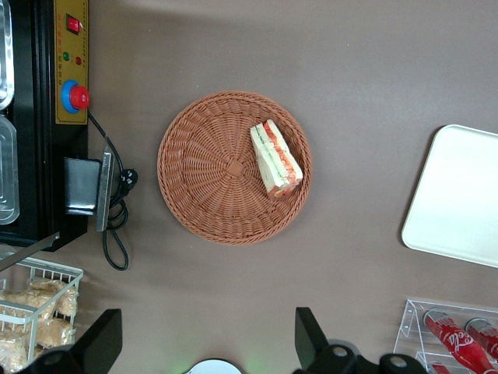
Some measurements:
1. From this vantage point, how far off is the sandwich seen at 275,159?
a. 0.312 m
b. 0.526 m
b. 0.526 m
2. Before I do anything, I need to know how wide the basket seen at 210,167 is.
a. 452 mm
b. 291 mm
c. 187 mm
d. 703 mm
b. 291 mm
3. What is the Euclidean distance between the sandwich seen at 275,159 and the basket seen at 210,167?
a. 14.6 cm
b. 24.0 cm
a. 14.6 cm
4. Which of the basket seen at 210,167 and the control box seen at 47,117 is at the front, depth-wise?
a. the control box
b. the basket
a. the control box
